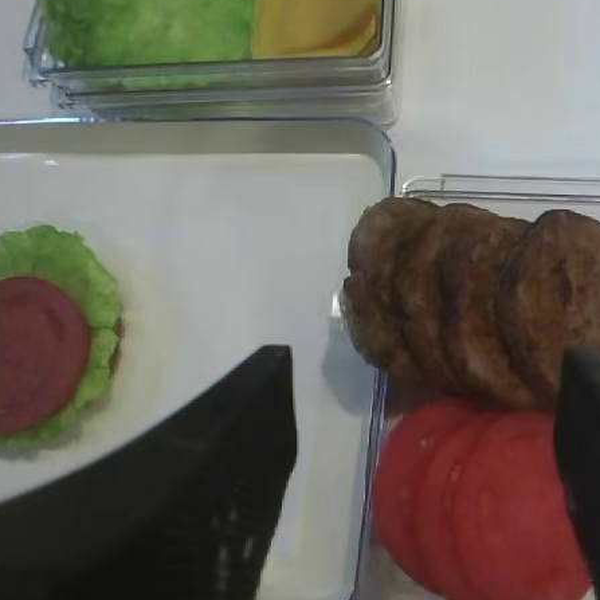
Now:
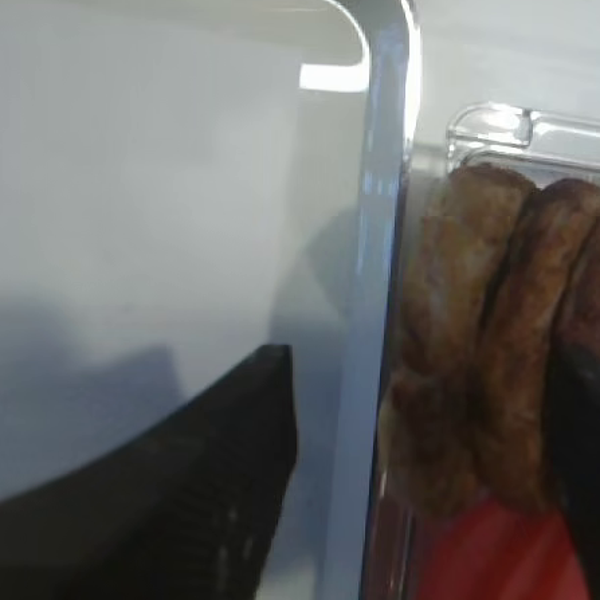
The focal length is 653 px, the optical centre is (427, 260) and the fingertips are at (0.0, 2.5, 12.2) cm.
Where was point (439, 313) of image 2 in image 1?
[362, 241]
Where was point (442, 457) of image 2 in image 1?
[369, 315]
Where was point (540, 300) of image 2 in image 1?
[428, 246]
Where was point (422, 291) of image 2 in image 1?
[355, 233]
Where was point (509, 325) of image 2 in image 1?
[411, 260]
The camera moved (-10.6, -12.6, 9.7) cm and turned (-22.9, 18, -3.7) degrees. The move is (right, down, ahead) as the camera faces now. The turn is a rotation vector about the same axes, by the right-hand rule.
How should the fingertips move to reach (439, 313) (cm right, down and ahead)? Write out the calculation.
In image 1: (362, 241)
Lens distortion: small
With the camera's turn undone = (362, 241) rotated by (22.9, -18, 3.7) degrees = (129, -69)
Parallax in y = -69 - 313 = -382 px
Pixels from centre = -69 - 260 = -329 px
Depth = (focal length * move down - pixels from centre * move ahead) / parallax = (653 * (-12.6) - (-329) * 9.7) / (-382) = (-8227.8 - (-3191.3)) / (-382) = -5036.5 / (-382) = 13.2 cm
Right of the camera = (x - centre x) * depth / focal length = (439 - 427) * 13.2 / 653 = 0.2 cm
Down from the camera = (y - centre y) * depth / focal length = (313 - 260) * 13.2 / 653 = 1.1 cm
Offset = (right, down, depth) - fingertips = (0.2, 1.1, 13.2) - (0.0, 2.5, 12.2) = (0.2, -1.4, 1.0) cm
Would the fingertips close on that exact spot? maybe
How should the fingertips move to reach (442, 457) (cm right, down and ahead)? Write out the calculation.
In image 1: (369, 315)
Lens distortion: small
With the camera's turn undone = (369, 315) rotated by (22.9, -18, 3.7) degrees = (142, 26)
Parallax in y = 26 - 457 = -431 px
Pixels from centre = 26 - 260 = -234 px
Depth = (focal length * move down - pixels from centre * move ahead) / parallax = (653 * (-12.6) - (-234) * 9.7) / (-431) = (-8227.8 - (-2269.8)) / (-431) = -5958 / (-431) = 13.8 cm
Right of the camera = (x - centre x) * depth / focal length = (442 - 427) * 13.8 / 653 = 0.3 cm
Down from the camera = (y - centre y) * depth / focal length = (457 - 260) * 13.8 / 653 = 4.2 cm
Offset = (right, down, depth) - fingertips = (0.3, 4.2, 13.8) - (0.0, 2.5, 12.2) = (0.3, 1.7, 1.6) cm
Would the fingertips close on that exact spot? no
